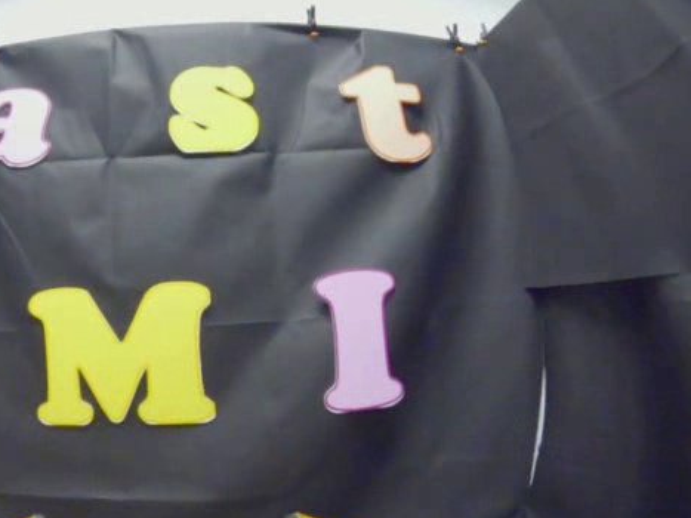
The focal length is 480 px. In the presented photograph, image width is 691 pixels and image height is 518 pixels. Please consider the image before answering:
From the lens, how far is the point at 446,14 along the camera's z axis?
131.9 cm

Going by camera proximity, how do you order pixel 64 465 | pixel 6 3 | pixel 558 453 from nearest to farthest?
pixel 64 465 < pixel 558 453 < pixel 6 3

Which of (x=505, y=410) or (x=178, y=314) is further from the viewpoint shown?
(x=505, y=410)

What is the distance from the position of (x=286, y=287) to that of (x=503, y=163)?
639 millimetres

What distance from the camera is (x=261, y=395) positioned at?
2.688 ft

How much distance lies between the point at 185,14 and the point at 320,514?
1.404 m

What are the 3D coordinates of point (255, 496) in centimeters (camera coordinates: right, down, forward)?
(-13.7, 49.5, 76.4)

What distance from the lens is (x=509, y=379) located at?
93.8 centimetres

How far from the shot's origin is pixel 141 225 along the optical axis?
84.0cm

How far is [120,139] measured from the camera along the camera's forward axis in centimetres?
88.0

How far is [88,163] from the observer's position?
84.4 centimetres

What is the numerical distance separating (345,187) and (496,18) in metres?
1.047

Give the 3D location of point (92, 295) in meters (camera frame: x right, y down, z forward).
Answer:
(-0.457, 0.071, 0.779)

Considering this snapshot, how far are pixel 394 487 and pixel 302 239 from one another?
0.593 meters

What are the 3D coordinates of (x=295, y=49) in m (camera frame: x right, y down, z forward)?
(-0.077, -0.601, 1.091)

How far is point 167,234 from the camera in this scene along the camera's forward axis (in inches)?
33.48

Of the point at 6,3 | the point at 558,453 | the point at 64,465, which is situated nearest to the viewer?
the point at 64,465

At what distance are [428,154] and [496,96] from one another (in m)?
0.342

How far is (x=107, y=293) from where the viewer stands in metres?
0.787

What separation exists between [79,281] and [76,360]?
17.0 centimetres

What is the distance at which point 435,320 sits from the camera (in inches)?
37.68

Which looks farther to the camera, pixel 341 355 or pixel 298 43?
pixel 298 43

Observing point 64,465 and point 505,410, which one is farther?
point 505,410
